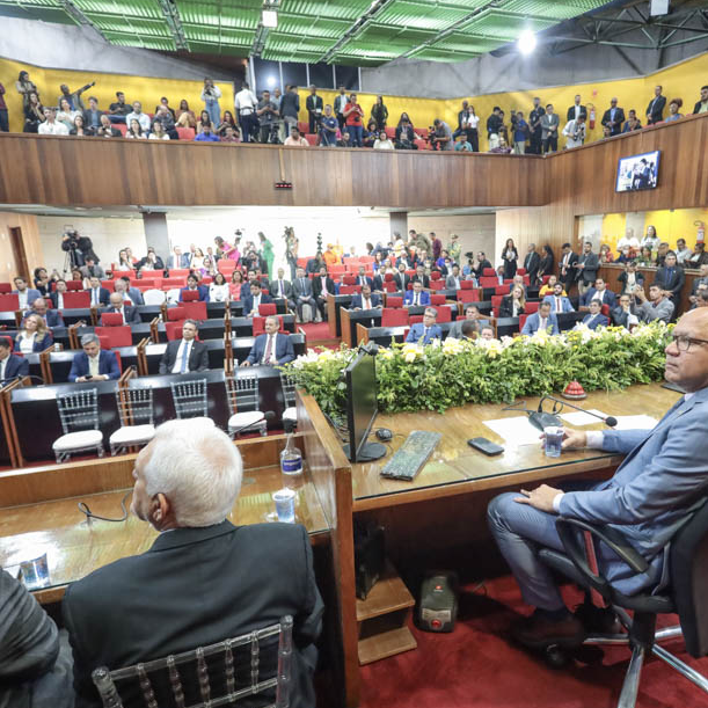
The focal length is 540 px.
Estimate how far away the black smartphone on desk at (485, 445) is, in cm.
229.5
